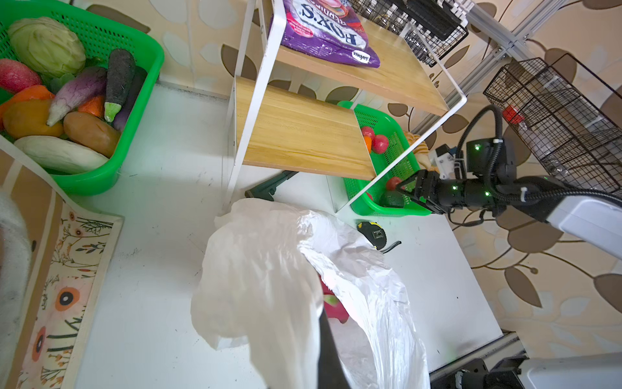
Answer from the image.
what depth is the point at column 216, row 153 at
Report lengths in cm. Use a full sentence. From where the picture was taken, the point at column 216, row 153 is about 52.0 cm away.
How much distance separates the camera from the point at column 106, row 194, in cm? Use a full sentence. The estimated depth of the point at column 106, row 194 from the camera is 38.6 cm.
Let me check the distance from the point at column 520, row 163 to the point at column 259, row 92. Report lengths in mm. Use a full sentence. The 3D distance between the point at column 520, row 163 and the point at column 259, row 92 comes to 817 mm.
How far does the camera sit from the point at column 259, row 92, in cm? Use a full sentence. The camera is separated from the point at column 259, row 92 by 24.6 cm.
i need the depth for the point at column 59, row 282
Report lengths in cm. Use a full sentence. Relative to the camera, the point at column 59, row 282 sits at a depth of 28.0 cm.
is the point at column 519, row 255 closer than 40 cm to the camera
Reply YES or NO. NO.
